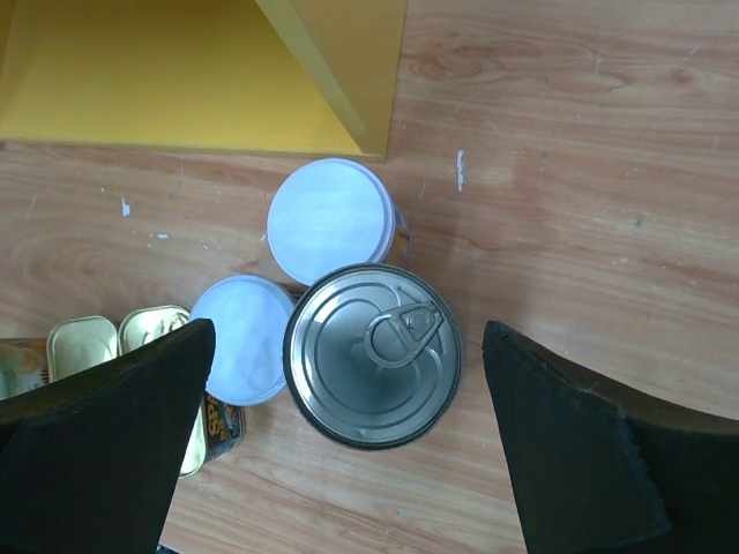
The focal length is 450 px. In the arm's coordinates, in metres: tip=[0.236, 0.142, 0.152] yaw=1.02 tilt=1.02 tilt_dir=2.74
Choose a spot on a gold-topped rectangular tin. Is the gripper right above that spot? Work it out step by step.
Gold-topped rectangular tin: at (83, 343)
Where the gripper would land: (368, 333)
Offset right in the picture ≈ -0.200 m
Offset up in the picture ≈ -0.007 m
Picture right, in the arm's axes = (cos(yaw), sin(yaw)) = (cos(1.02), sin(1.02)) = (0.523, 0.852)
Picture up, in the arm's axes = (-sin(yaw), cos(yaw)) = (-0.852, 0.523)
Move = offset right * picture right + offset up * picture up = -0.200 * (0.523, 0.852) + (-0.007) * (-0.852, 0.523) = (-0.099, -0.174) m
New position = tip + move = (0.236, 0.142) + (-0.099, -0.174) = (0.137, -0.032) m
Length of the move = sqrt((-0.099)^2 + (-0.174)^2) = 0.200 m
Lined up (within 0.02 m)? 0.200 >= 0.02, so no
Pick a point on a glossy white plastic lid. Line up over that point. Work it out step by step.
Glossy white plastic lid: at (331, 210)
Where the gripper would land: (368, 333)
Offset right in the picture ≈ -0.026 m
Offset up in the picture ≈ 0.060 m
Picture right, in the arm's axes = (cos(yaw), sin(yaw)) = (cos(1.02), sin(1.02)) = (0.523, 0.852)
Picture up, in the arm's axes = (-sin(yaw), cos(yaw)) = (-0.852, 0.523)
Move = offset right * picture right + offset up * picture up = -0.026 * (0.523, 0.852) + 0.060 * (-0.852, 0.523) = (-0.065, 0.009) m
New position = tip + move = (0.236, 0.142) + (-0.065, 0.009) = (0.171, 0.151) m
Length of the move = sqrt((-0.065)^2 + 0.009^2) = 0.066 m
Lined up before the move (within 0.02 m)? 0.066 >= 0.02, so no
